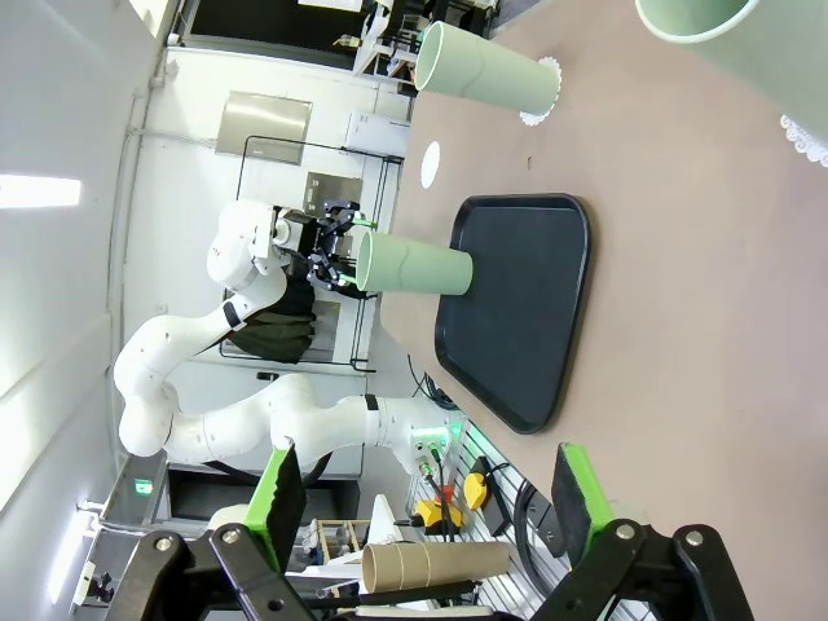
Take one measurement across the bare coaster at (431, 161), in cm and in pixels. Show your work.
Physical size ~ 9.9 cm
Opposite edges: (424, 188), (435, 141)
Apparent size = sqrt((435 - 424)**2 + (188 - 141)**2) = 48 px
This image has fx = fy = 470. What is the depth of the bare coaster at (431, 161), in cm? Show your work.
Distance = focal length * physical size / apparent size = 470 * 9.9 / 48 = 96.9 cm
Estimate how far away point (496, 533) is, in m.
0.802
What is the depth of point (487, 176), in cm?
66.2
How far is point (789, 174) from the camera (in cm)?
22.9
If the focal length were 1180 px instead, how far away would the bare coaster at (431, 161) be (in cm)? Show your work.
Distance = focal length * physical size / apparent size = 1180 * 9.9 / 48 = 243.4 cm
